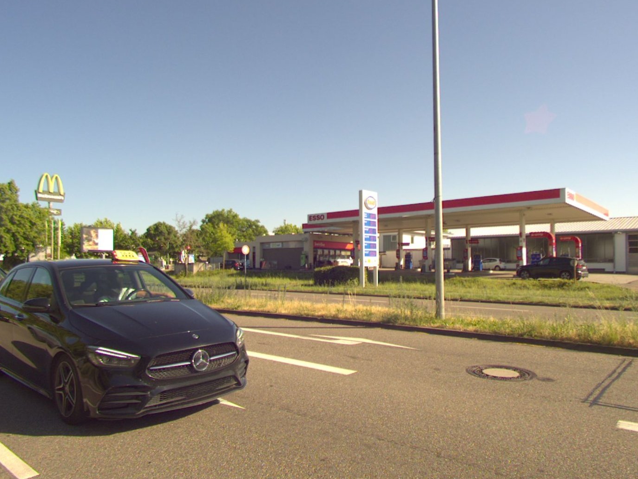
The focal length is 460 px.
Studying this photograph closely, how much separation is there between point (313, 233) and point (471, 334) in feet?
158

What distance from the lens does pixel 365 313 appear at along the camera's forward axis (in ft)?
35.1

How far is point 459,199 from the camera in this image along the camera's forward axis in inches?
1410

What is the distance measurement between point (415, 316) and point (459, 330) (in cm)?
142

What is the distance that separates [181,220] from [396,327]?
131 feet

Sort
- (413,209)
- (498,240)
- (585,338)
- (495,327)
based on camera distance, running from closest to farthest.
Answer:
(585,338), (495,327), (413,209), (498,240)

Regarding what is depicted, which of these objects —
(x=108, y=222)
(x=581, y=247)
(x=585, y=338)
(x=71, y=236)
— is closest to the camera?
(x=585, y=338)

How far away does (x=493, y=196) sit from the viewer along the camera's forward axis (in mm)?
34138

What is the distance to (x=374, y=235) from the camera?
105 ft

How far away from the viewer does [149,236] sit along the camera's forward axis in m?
71.6

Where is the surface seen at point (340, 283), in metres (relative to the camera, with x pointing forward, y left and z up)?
(31.87, -1.46, -2.94)

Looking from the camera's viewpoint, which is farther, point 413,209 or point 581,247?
point 581,247

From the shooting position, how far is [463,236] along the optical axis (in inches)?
2395

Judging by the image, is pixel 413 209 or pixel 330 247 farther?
pixel 330 247

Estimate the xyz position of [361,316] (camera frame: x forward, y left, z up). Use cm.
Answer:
(1062, -98, -171)

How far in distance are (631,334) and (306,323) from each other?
247 inches

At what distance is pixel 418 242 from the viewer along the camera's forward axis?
74695mm

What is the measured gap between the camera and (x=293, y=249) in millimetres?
56627

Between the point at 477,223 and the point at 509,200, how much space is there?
12.8m

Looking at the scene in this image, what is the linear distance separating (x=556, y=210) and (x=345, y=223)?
18348 mm

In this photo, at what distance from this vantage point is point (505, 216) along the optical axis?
3962 cm

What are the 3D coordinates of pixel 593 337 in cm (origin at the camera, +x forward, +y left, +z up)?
(757, -447, -155)

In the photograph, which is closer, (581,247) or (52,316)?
(52,316)
